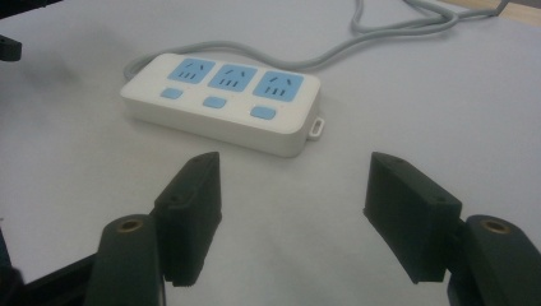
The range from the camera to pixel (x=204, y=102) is 221 millimetres.
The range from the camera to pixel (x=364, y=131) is 228 millimetres.
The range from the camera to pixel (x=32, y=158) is 237 millimetres.
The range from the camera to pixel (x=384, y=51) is 296 millimetres.
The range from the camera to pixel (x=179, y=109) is 220 millimetres.
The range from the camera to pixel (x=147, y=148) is 234 millimetres.
